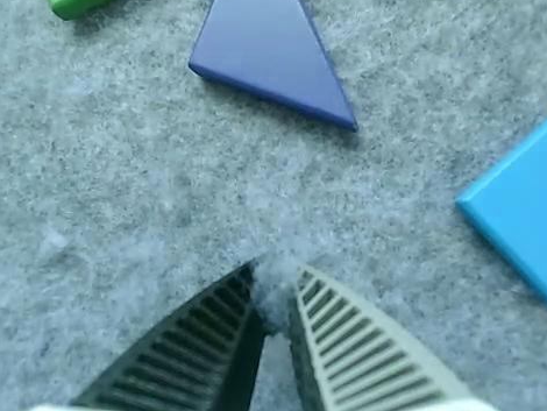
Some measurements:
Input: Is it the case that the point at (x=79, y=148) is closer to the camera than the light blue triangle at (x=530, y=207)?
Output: Nope.
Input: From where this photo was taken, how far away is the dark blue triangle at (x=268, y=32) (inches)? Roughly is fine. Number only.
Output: 5
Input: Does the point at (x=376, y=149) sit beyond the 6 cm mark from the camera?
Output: Yep.
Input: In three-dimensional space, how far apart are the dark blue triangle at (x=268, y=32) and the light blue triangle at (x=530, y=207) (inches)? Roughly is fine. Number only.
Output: 3
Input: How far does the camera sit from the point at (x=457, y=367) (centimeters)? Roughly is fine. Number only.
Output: 12
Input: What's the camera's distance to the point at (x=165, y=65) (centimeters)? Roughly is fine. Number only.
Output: 14
